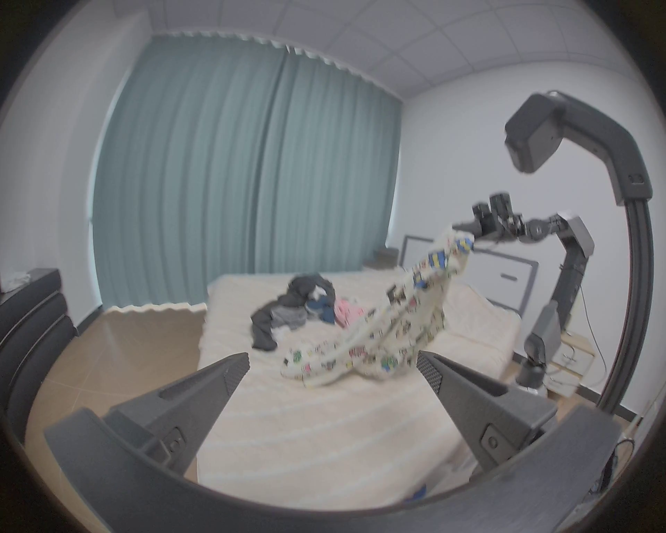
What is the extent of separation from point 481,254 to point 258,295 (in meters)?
1.84

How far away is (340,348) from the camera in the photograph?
43.3 cm

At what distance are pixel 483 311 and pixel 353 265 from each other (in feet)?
4.79

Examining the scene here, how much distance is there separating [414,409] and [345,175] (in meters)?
2.01

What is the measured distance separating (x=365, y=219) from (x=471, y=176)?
126.3 centimetres

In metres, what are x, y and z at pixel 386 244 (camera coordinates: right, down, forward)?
(0.758, -0.300, 2.444)

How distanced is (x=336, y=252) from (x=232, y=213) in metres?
1.14

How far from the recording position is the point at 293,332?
713 millimetres

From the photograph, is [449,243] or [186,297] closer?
[449,243]

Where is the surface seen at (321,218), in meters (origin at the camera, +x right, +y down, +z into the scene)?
(-0.114, -0.495, 1.822)

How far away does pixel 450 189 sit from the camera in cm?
160.5

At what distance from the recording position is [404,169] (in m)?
2.10

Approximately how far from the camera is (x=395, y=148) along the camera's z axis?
2097mm

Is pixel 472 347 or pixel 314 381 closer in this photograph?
pixel 314 381

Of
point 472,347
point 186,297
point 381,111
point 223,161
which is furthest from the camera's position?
point 381,111

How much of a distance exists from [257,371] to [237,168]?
155.3 cm

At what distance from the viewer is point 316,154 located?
5.310 ft

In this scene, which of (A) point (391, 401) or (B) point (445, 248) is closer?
(B) point (445, 248)

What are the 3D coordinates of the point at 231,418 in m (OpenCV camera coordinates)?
(-0.238, 0.359, 0.307)

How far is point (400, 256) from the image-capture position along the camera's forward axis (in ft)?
7.37

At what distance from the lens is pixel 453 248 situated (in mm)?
314

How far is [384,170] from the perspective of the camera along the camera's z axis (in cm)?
208.9

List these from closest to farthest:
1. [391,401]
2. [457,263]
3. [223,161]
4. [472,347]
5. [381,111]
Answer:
1. [457,263]
2. [391,401]
3. [472,347]
4. [223,161]
5. [381,111]
